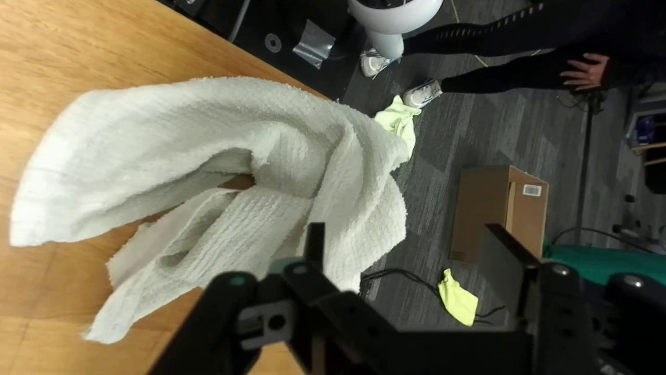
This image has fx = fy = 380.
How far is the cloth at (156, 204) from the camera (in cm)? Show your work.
Real size: about 24.4 cm
Edge pixels: (10, 236), (407, 151)
Size in the image = sqrt((407 - 10)^2 + (236 - 151)^2) = 406 px
Depth = focal length * real size / size in the image = 380 * 24.4 / 406 = 22.8 cm
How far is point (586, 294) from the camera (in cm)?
11.2
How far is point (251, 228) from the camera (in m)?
0.241
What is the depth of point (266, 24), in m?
0.394
